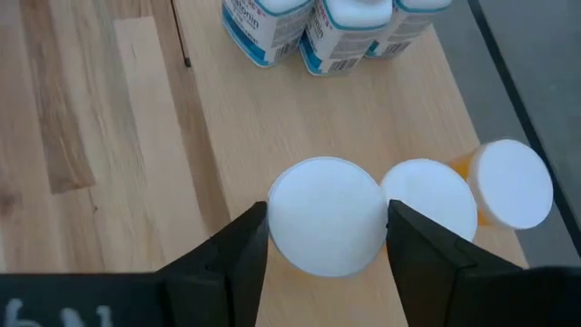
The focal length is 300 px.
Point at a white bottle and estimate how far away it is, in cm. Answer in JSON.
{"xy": [348, 22], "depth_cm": 15.7}
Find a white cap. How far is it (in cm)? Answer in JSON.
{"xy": [328, 205], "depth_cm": 10.6}
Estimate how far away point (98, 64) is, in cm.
32.5
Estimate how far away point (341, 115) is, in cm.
20.9
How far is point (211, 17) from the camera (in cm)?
20.4
